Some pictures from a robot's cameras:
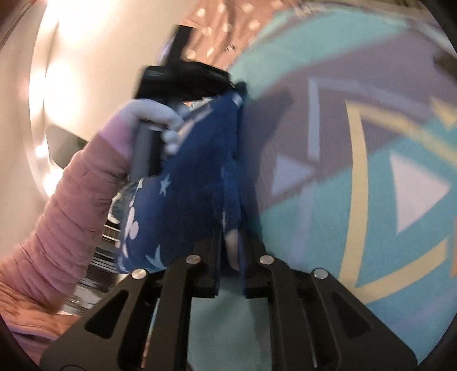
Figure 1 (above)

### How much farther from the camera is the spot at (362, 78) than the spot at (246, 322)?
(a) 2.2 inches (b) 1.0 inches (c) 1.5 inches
b

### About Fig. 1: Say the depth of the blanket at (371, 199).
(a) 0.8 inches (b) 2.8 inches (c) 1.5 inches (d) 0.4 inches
b

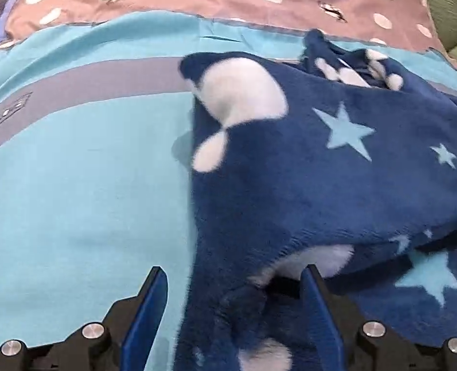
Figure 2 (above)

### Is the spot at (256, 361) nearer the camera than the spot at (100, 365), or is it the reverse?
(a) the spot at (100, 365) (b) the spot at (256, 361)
a

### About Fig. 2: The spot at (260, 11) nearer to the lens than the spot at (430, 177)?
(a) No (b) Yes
a

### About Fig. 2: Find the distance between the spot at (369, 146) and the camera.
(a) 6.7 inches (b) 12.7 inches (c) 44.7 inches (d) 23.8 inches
a

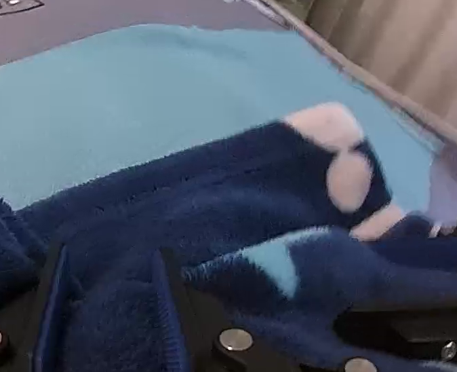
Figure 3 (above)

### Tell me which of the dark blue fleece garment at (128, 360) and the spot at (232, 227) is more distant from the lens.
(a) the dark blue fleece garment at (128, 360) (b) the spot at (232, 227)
b

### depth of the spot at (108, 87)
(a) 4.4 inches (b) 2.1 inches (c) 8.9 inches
c

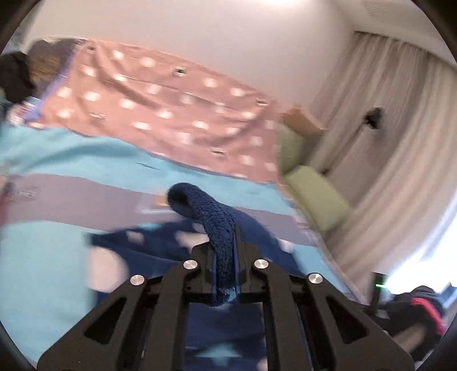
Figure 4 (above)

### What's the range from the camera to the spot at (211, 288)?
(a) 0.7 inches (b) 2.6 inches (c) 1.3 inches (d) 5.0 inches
b

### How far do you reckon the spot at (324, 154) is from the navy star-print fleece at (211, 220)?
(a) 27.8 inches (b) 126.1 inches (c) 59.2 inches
c

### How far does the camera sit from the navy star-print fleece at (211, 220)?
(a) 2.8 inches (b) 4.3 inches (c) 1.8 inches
b

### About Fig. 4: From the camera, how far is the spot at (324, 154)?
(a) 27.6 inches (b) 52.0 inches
b

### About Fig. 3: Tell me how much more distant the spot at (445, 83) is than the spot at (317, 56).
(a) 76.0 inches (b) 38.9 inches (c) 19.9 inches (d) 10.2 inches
c

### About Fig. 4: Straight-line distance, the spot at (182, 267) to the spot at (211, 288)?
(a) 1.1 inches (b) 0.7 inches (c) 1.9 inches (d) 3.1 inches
b

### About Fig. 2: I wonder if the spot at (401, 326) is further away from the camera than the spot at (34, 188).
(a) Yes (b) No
b

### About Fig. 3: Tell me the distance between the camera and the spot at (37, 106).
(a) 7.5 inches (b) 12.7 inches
a

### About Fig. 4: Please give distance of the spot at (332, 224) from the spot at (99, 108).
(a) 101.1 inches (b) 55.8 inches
b

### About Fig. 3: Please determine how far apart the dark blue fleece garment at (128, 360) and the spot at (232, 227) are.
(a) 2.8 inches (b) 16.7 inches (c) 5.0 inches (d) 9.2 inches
a

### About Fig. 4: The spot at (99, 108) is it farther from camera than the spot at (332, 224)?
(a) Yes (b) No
b

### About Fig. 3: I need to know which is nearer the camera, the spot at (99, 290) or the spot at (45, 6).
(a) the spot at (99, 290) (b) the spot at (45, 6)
a

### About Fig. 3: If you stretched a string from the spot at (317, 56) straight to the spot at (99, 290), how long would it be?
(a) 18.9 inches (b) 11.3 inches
a

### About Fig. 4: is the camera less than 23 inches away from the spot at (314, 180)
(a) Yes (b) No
b

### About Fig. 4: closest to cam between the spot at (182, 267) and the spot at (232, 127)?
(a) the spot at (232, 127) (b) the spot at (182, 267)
b

